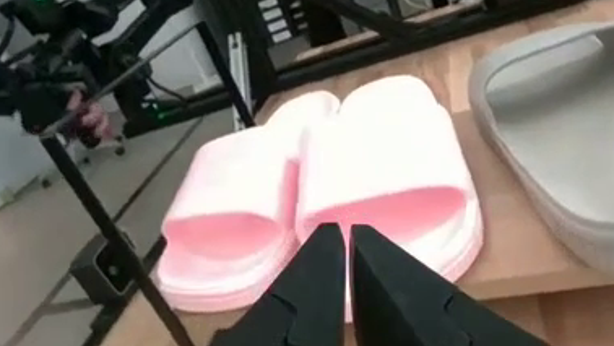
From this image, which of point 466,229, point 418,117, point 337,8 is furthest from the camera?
point 337,8

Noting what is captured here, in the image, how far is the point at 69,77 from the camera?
59.2cm

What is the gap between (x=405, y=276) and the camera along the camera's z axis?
0.080 metres

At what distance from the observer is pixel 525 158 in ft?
0.942

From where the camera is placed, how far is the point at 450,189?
0.862 ft

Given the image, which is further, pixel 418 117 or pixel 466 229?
pixel 418 117

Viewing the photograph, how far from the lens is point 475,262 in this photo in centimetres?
26.9

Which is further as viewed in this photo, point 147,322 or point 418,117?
point 147,322

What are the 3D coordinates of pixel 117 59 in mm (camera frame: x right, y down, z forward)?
(-233, -140, 645)

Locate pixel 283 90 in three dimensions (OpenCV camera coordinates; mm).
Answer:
(-37, -129, 820)

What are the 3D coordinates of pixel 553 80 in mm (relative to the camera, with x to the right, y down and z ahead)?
(152, -57, 322)

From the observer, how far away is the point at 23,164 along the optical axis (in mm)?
4066

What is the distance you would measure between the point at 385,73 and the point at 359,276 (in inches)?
25.15

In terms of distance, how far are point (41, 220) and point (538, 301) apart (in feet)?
12.185

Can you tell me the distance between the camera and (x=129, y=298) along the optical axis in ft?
1.490

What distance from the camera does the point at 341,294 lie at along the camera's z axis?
7.4cm

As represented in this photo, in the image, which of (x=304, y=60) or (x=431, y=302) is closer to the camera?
(x=431, y=302)

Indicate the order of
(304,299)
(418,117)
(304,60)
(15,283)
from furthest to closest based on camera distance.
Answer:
(15,283)
(304,60)
(418,117)
(304,299)

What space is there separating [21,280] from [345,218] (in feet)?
9.873

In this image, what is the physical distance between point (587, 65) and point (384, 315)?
11.26 inches

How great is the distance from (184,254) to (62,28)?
0.387 m

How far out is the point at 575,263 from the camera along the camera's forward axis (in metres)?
0.241

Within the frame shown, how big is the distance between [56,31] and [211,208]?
42.0cm
